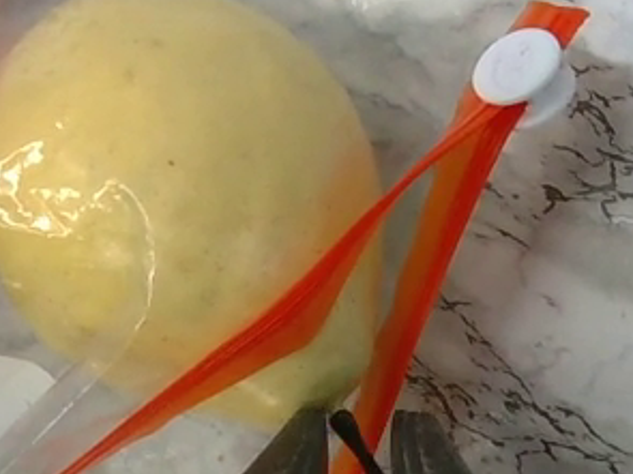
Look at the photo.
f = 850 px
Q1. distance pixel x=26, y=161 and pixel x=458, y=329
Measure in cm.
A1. They're about 9.1 cm apart.

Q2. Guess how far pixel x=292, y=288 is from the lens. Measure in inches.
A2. Roughly 5.4 in.

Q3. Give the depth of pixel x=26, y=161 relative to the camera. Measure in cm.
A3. Looks like 14.4 cm.

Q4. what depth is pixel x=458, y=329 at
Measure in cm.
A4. The depth is 17.9 cm.

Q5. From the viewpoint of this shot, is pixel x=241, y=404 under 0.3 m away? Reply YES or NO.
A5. YES

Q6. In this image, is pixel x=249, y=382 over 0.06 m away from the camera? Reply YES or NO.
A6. YES

